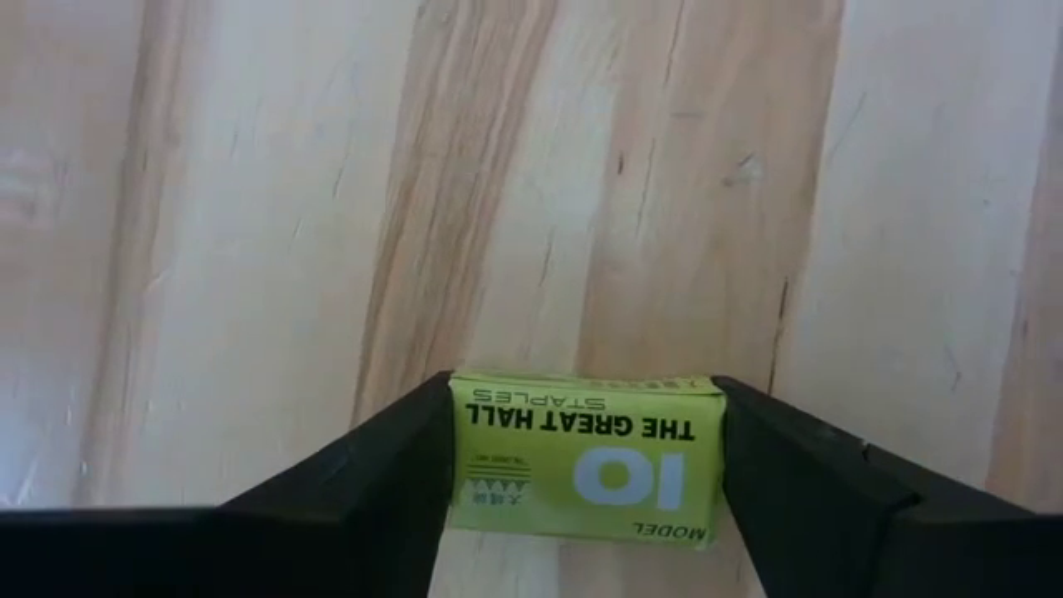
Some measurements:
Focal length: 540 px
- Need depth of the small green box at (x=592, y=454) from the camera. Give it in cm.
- About 9.1 cm
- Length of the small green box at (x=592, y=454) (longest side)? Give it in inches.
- About 1.8 in
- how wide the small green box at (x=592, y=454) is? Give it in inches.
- About 1.1 in
